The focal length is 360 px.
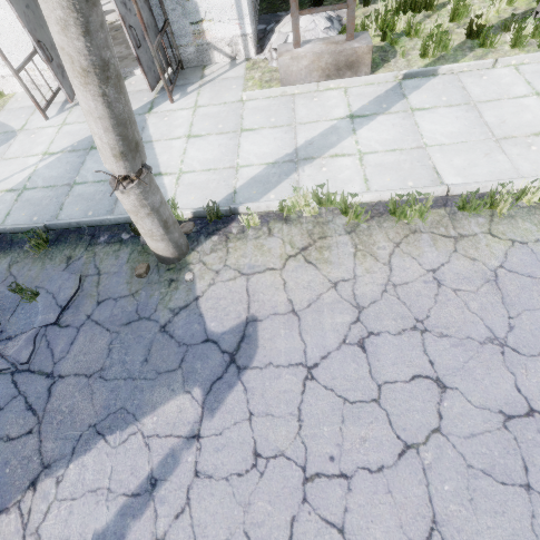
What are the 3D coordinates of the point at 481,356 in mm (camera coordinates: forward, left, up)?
(3725, -2121, -854)

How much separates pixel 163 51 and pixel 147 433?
779 centimetres

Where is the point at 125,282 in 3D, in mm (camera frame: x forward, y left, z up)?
(4820, 1981, -148)

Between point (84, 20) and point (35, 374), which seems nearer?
point (84, 20)

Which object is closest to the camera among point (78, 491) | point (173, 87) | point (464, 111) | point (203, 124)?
point (78, 491)

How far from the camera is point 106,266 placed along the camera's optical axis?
5016 mm

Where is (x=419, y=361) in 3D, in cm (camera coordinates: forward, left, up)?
(378, -152, -92)

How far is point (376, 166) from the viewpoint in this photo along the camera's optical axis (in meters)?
5.41

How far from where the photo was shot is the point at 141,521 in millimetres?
3322

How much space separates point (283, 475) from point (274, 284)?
6.66ft

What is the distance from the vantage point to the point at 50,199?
19.7ft

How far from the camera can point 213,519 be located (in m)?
3.27

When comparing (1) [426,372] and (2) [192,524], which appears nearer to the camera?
(2) [192,524]

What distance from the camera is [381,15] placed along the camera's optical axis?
24.4ft

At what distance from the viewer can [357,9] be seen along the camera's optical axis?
855cm

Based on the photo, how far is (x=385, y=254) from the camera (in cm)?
453

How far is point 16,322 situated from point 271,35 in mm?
7803

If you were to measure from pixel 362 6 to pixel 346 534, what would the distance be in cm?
1055

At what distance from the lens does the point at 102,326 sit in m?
4.48

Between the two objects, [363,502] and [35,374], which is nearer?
[363,502]

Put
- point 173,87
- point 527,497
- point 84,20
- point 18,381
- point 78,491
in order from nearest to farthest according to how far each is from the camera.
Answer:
point 84,20 → point 527,497 → point 78,491 → point 18,381 → point 173,87

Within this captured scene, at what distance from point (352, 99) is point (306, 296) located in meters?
4.22

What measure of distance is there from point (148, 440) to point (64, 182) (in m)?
4.89
